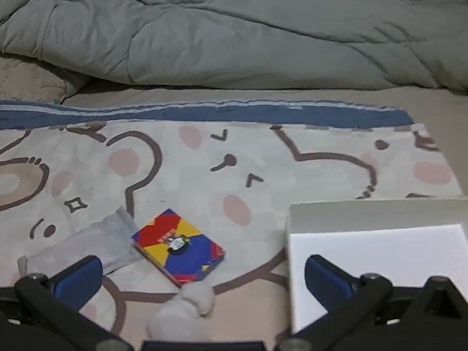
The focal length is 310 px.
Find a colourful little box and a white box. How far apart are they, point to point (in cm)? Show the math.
Colourful little box: at (182, 252), depth ~ 32.5 cm
White box: at (410, 241), depth ~ 32.1 cm
Offset in the image plane ~ 27.9 cm
Depth offset = 32.5 - 32.1 = 0.4 cm
Total distance = sqrt(offset in the image plane**2 + depth offset**2) = sqrt(27.9**2 + 0.4**2) = 27.9 cm
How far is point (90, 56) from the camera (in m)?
0.560
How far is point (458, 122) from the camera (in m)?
0.511
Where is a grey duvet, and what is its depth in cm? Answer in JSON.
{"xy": [121, 13], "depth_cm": 59.3}
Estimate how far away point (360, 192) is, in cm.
39.1
